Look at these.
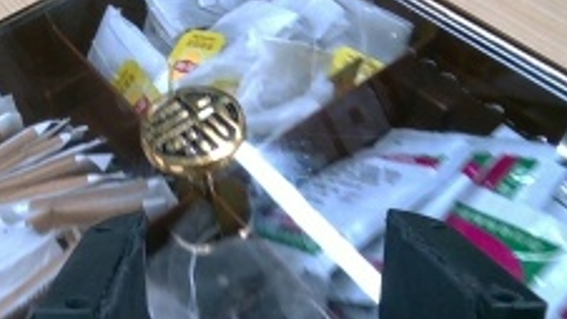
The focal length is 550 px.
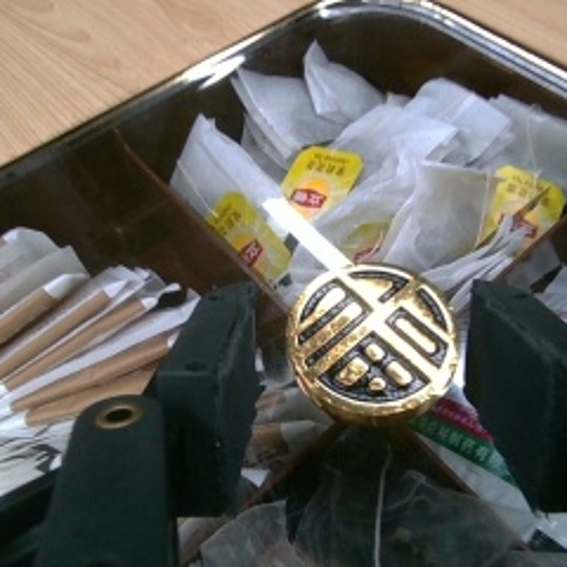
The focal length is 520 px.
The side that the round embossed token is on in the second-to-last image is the left.
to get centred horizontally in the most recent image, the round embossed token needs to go left.
